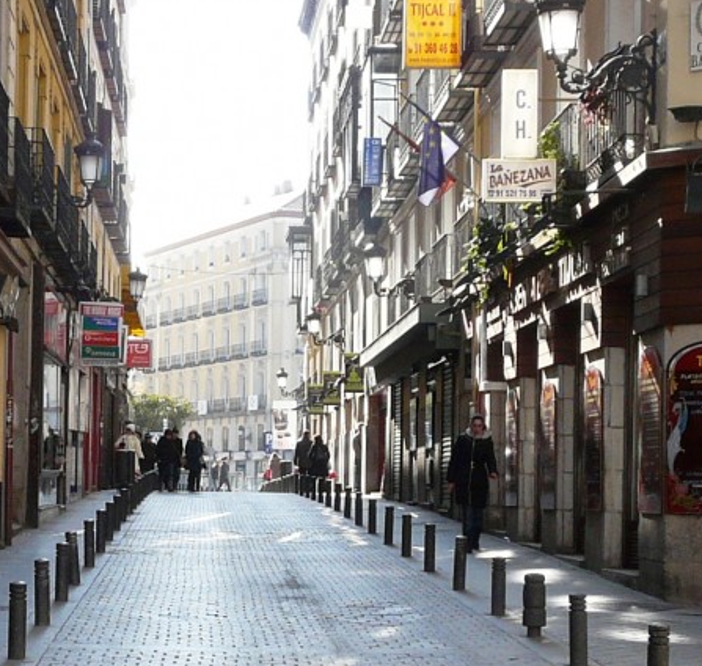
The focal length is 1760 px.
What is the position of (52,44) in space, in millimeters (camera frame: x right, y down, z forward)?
(-5245, -5071, 31290)

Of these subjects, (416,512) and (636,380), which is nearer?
(636,380)

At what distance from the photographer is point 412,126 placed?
3957cm

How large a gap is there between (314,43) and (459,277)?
138 feet

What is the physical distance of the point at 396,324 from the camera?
37492 mm

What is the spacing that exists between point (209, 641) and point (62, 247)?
16.5 metres

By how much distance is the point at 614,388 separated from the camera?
20.3 m

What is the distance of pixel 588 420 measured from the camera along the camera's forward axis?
21.1m

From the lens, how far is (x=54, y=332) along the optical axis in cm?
3152

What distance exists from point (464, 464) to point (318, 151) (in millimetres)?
46648

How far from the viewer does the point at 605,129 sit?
1975 centimetres

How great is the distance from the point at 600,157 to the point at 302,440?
32267 mm

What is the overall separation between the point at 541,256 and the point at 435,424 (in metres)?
12.3

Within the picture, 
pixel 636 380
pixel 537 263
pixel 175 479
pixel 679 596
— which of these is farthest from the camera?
pixel 175 479

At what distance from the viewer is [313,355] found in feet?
235

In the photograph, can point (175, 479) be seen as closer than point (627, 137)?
No

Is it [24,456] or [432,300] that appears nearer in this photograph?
[24,456]

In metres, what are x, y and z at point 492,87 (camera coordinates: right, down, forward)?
(2.35, -4.09, 29.26)

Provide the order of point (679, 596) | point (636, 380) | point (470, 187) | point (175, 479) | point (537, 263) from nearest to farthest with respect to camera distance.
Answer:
point (679, 596)
point (636, 380)
point (537, 263)
point (470, 187)
point (175, 479)

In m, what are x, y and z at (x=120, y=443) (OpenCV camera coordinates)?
(-6.23, 2.99, 47.95)

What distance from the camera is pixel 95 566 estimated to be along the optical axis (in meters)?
20.8

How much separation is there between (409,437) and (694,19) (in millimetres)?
23793

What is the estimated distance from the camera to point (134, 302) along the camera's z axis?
5582 cm
